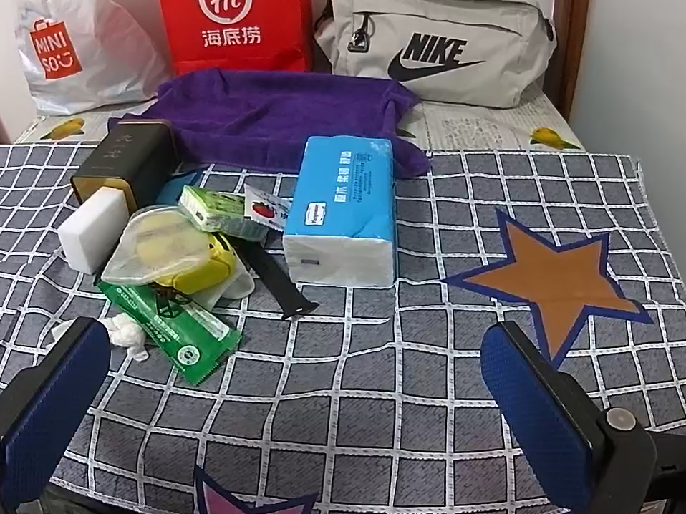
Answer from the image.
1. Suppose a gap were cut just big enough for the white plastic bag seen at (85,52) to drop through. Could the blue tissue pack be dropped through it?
yes
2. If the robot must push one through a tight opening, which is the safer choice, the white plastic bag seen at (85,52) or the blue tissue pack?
the blue tissue pack
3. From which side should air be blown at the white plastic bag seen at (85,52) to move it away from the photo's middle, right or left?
right
